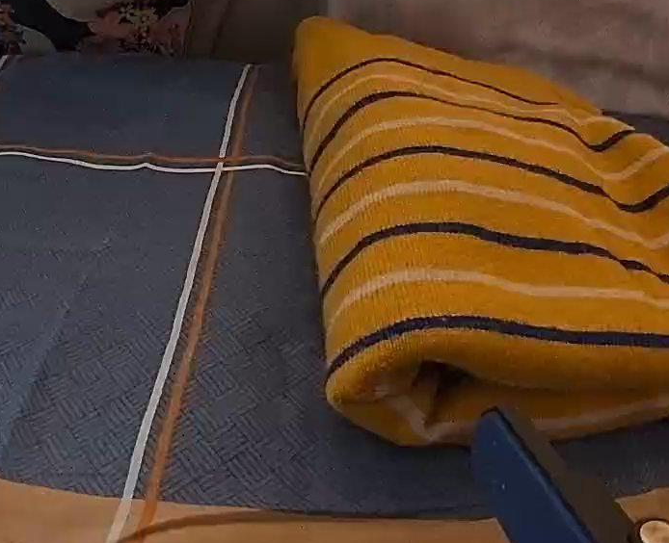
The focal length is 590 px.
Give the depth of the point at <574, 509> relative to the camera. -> 8 cm
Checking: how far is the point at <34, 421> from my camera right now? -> 17 cm
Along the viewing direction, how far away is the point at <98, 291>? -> 22 cm
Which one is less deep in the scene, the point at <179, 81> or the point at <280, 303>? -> the point at <280, 303>
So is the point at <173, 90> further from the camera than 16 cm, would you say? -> yep
